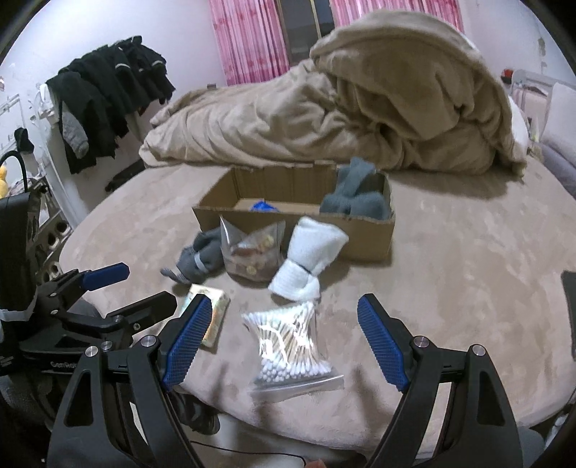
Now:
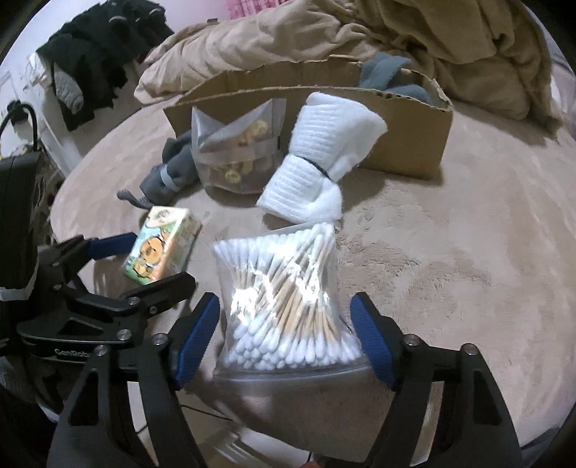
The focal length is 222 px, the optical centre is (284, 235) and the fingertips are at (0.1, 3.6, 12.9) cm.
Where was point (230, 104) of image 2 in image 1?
[247, 218]
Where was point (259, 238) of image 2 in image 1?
[271, 311]
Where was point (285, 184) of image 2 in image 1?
[286, 279]
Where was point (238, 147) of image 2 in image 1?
[256, 253]
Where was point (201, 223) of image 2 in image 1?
[230, 298]
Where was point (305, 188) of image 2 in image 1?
[297, 282]
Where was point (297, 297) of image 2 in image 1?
[294, 341]
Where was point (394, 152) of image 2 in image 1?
[355, 248]
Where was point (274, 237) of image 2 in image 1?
[280, 310]
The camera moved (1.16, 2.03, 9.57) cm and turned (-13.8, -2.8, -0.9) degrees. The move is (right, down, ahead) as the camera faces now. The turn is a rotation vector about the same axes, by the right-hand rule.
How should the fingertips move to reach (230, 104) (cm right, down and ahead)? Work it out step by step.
Same point in image 1: (247, 218)
Lens distortion: too large to triangulate
Depth by eye ~ 14.8 cm
Right of the camera ~ -4.3 cm
Down from the camera ~ -10.2 cm
From the fingertips = (right, down, depth) - fingertips = (-4.3, -10.2, 14.8) - (0.1, 3.6, 12.9) = (-4.4, -13.8, 1.9) cm
Would the fingertips close on that exact spot? no
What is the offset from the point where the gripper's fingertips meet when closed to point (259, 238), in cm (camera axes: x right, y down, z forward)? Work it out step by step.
Same point in image 1: (271, 311)
Lens distortion: small
With the camera's turn undone = (271, 311) rotated by (13.8, 2.8, 0.9) degrees = (282, 255)
Parallax in x = 282 - 259 = 23 px
Pixels from centre = 282 - 284 = -2 px
Depth = (focal length * move right - pixels from centre * move ahead) / parallax = (222 * 1.16 - (-2) * 9.57) / 23 = (257.52 - (-19.14)) / 23 = 276.66 / 23 = 12.0 cm
Right of the camera = (x - centre x) * depth / focal length = (259 - 284) * 12.0 / 222 = -1.4 cm
Down from the camera = (y - centre y) * depth / focal length = (238 - 235) * 12.0 / 222 = 0.2 cm
From the fingertips = (right, down, depth) - fingertips = (-1.4, 0.2, 12.0) - (0.1, 3.6, 12.9) = (-1.5, -3.4, -0.9) cm
Would the fingertips close on that exact spot? no
